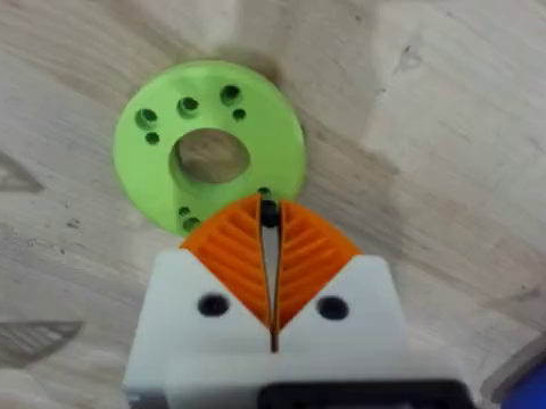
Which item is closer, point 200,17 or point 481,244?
point 200,17

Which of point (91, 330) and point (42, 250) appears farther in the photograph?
point (91, 330)

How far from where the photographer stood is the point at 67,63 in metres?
0.18

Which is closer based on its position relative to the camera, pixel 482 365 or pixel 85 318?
pixel 85 318

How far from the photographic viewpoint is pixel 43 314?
25.7 cm

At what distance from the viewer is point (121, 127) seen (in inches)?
7.04

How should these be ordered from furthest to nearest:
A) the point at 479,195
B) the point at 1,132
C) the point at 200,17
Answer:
the point at 479,195 → the point at 1,132 → the point at 200,17

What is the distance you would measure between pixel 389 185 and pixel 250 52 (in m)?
0.10

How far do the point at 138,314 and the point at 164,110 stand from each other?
144mm

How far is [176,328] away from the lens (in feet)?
0.37

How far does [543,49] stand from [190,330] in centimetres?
19.3

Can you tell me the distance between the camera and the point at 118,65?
0.599ft

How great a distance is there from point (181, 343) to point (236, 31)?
0.13 meters

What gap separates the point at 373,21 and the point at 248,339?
0.468ft

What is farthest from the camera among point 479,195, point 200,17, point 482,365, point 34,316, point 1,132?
point 482,365

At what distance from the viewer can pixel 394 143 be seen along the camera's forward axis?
0.686 ft

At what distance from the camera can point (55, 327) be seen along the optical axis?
263 millimetres

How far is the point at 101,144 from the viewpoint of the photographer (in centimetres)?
20.2

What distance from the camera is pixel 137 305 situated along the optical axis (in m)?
0.26

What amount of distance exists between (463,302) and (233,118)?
0.19 meters

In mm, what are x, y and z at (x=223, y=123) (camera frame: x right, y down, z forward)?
(-21, -35, 179)

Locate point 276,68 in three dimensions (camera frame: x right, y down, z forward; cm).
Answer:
(0.2, -6.1, 18.7)

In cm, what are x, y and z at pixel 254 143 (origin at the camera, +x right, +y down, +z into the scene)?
(-0.8, -2.7, 18.5)
